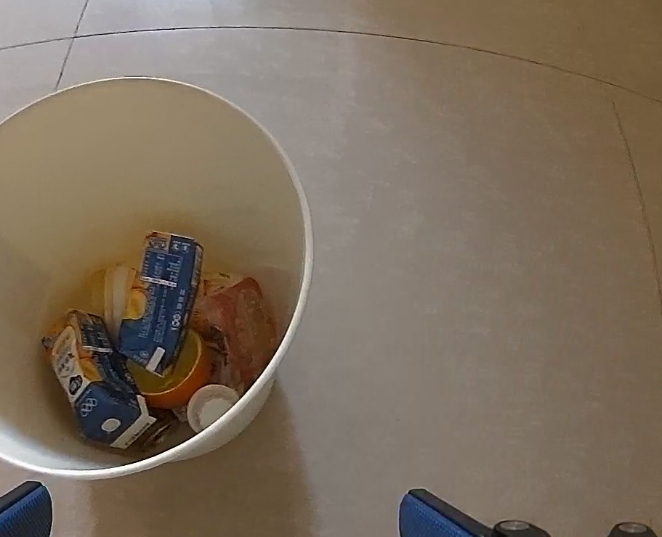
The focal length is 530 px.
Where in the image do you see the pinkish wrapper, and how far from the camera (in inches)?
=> (x=245, y=326), 14.9 inches
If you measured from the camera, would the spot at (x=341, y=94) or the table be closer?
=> No table in this image
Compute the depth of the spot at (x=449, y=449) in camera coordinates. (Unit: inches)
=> 18.1 inches
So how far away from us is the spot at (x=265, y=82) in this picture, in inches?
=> 23.6 inches
